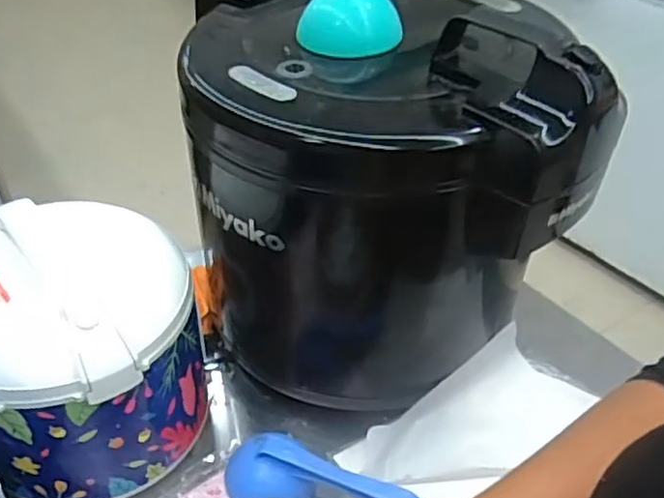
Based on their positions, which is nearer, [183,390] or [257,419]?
[183,390]

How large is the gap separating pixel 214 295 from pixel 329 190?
1.144 feet

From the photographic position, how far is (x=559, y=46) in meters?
0.531

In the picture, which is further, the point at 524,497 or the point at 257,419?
the point at 257,419

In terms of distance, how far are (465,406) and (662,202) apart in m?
1.474

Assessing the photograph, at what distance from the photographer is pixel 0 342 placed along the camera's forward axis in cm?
50.9

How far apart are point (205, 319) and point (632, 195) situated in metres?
1.537

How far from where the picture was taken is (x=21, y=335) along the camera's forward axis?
0.514 metres

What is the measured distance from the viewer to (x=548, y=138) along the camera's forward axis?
0.513 meters

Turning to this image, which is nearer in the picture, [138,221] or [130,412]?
[130,412]

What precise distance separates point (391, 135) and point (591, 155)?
16.0cm

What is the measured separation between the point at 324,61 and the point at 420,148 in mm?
155

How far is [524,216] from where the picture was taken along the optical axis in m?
0.547

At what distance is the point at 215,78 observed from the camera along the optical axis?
583 millimetres

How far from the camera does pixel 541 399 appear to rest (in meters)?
0.726

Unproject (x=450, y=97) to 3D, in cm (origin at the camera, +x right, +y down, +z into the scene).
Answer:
(9.4, -12.2, 56.9)

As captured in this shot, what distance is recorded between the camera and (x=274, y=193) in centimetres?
56.1

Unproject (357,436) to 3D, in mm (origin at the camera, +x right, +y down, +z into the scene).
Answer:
(27, 212, 730)

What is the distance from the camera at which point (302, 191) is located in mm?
548

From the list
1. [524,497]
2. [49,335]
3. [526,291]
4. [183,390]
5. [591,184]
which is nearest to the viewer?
[524,497]

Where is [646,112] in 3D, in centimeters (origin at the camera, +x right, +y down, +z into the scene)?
(80.0, -34.2, 184.0)

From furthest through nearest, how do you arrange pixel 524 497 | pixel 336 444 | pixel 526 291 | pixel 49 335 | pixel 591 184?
pixel 526 291
pixel 336 444
pixel 591 184
pixel 49 335
pixel 524 497

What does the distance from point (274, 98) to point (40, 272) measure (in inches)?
10.14
